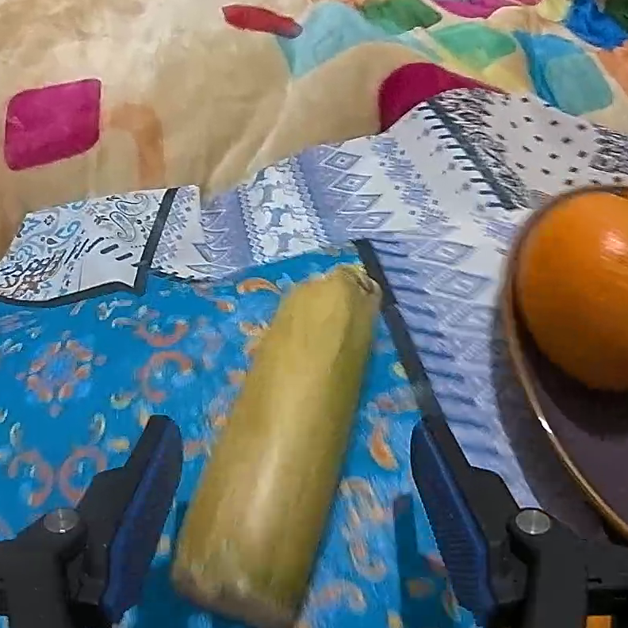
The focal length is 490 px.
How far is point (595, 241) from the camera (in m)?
0.123
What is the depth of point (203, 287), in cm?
19.8
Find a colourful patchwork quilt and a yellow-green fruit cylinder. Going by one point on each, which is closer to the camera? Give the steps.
Colourful patchwork quilt: at (296, 69), depth ≈ 37.8 cm
Yellow-green fruit cylinder: at (281, 442), depth ≈ 12.3 cm
Comparison: 12.3 < 37.8
Closer to the camera: yellow-green fruit cylinder
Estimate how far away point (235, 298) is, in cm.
18.9
